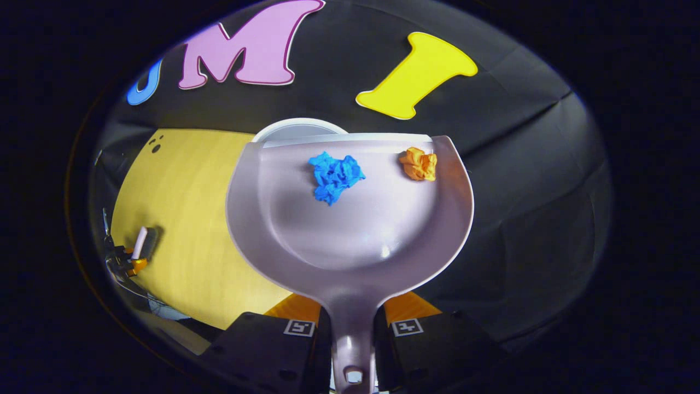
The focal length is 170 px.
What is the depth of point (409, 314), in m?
0.076
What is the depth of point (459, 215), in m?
0.127
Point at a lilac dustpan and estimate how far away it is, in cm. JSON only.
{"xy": [350, 230], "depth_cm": 15.7}
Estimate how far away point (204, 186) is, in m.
0.412
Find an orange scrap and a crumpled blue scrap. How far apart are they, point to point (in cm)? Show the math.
Orange scrap: pixel (418, 164), depth ≈ 15.6 cm
Crumpled blue scrap: pixel (333, 176), depth ≈ 15.9 cm
Gap across the image ≈ 8.2 cm
Depth gap = 15.9 - 15.6 = 0.3 cm
Straight-line distance = sqrt(gap across the image^2 + depth gap^2) = sqrt(8.2^2 + 0.3^2) = 8.2 cm
